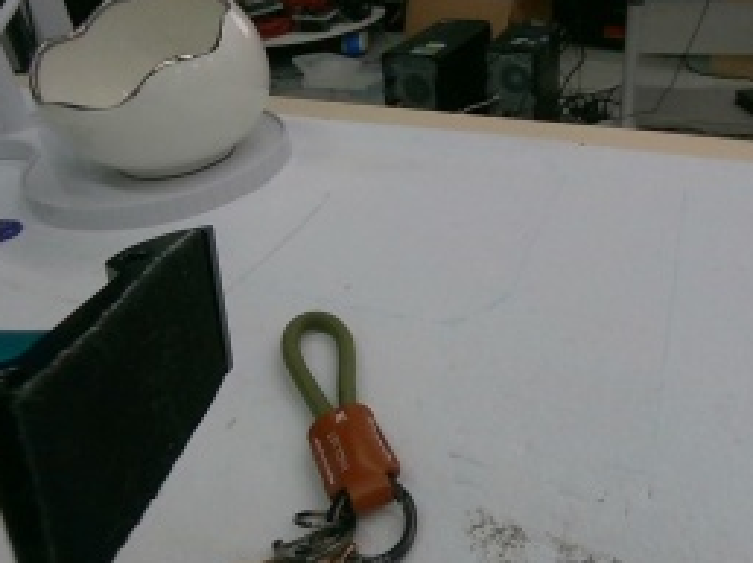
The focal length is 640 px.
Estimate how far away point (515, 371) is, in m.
0.253
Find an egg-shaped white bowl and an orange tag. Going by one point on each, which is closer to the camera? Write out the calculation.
Egg-shaped white bowl: pixel (150, 83), depth ≈ 33.6 cm
Orange tag: pixel (351, 453), depth ≈ 20.5 cm
Compare the depths: 20.5 < 33.6
Closer: orange tag
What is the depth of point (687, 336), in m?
0.265
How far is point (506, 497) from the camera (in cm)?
20.5
